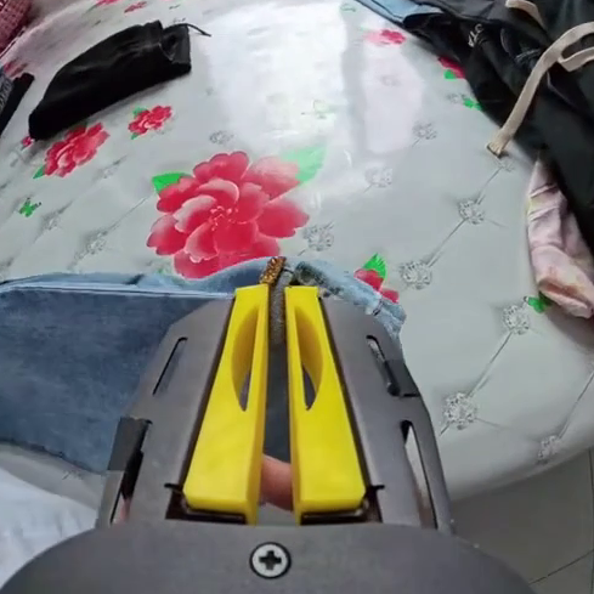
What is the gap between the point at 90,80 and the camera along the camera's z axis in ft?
1.64

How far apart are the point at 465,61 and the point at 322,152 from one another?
0.34m

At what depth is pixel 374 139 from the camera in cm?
43.5

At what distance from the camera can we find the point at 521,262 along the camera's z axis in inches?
13.76

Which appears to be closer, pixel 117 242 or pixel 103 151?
pixel 117 242

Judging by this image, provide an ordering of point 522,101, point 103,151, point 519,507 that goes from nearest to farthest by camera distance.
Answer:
point 519,507 → point 522,101 → point 103,151

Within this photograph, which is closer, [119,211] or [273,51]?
[119,211]

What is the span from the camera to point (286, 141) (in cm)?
44.6

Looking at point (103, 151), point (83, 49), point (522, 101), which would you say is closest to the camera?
point (522, 101)

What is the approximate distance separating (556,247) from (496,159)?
15.5cm

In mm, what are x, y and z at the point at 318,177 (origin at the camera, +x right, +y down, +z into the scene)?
(29, -149, 414)

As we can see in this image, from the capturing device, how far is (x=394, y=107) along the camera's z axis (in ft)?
1.51

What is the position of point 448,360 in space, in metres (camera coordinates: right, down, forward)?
(0.149, 0.061, 0.314)

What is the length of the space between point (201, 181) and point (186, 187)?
0.02 m

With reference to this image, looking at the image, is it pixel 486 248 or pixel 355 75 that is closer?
pixel 486 248

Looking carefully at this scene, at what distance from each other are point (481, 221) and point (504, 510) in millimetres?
317

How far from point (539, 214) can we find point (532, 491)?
31.0 centimetres

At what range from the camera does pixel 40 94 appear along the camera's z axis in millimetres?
637

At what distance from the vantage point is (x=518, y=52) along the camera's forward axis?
346 millimetres

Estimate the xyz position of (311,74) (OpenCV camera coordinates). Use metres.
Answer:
(0.032, -0.375, 0.509)

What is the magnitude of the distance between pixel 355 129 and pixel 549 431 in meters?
0.44

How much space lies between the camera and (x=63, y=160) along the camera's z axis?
19.63 inches

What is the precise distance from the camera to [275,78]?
0.51 meters
